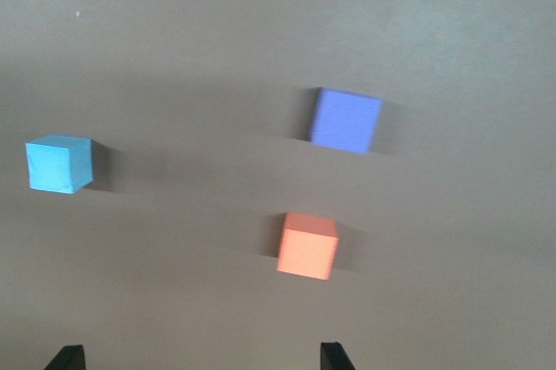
If the blue block at (59, 162) were picked up and set down at the purple block at (345, 120), it would have traveled across the image to the right.
Since the orange block at (308, 246) won't move, the blue block at (59, 162) must go to the right in the image to meet it.
The vertical direction in the picture that takes the purple block at (345, 120) to the orange block at (308, 246) is down.
In image terms, the vertical direction the blue block at (59, 162) must move to reach the orange block at (308, 246) is down.
